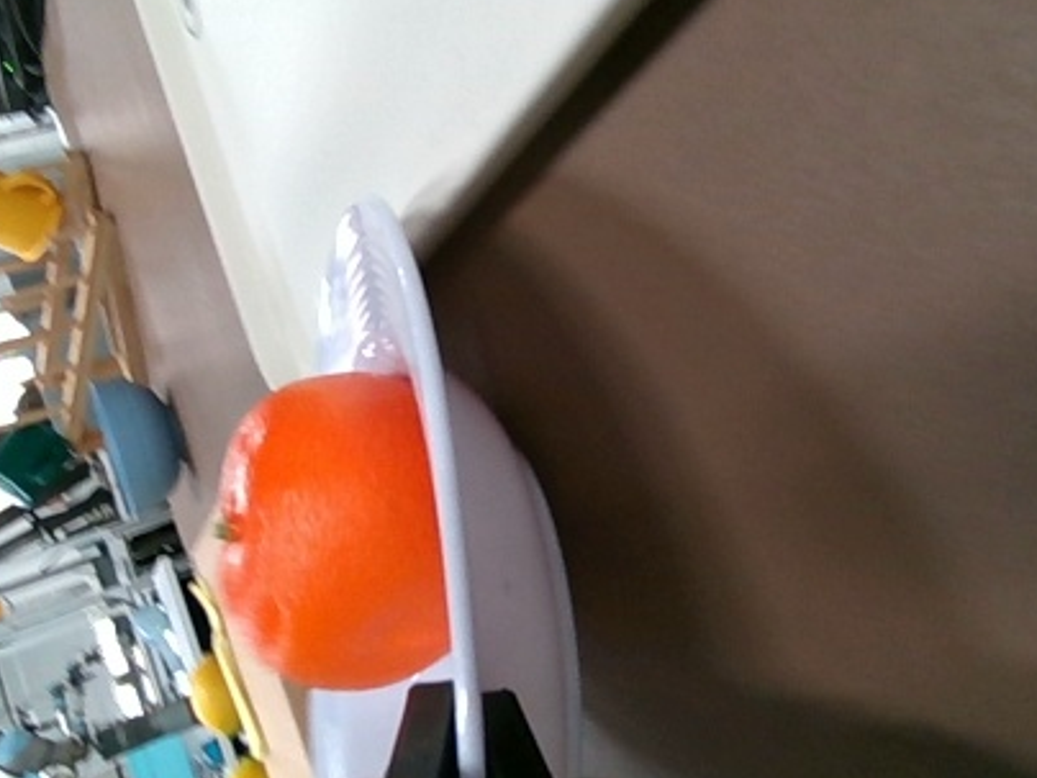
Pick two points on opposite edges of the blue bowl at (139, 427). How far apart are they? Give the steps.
True size ~ 11.8 cm
Edges: (123, 381), (160, 504)
Size in the image = sqrt((160 - 123)**2 + (504 - 381)**2) = 128 px
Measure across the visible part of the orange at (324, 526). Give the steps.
True size ~ 6.2 cm
Edges: (304, 381), (346, 686)
Size in the image = sqrt((346 - 304)**2 + (686 - 381)**2) = 308 px
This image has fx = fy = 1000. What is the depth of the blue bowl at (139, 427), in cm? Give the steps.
Distance from the camera = focal length * true size / size in the image = 1000 * 11.8 / 128 = 92.2 cm
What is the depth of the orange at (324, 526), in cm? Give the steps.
Distance from the camera = focal length * true size / size in the image = 1000 * 6.2 / 308 = 20.1 cm
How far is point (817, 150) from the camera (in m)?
0.127
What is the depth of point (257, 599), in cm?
19.0
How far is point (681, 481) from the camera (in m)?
0.178
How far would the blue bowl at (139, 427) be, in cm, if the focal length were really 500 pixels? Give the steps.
Distance from the camera = focal length * true size / size in the image = 500 * 11.8 / 128 = 46.1 cm
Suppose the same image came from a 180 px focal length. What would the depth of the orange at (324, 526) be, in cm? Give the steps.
Distance from the camera = focal length * true size / size in the image = 180 * 6.2 / 308 = 3.6 cm
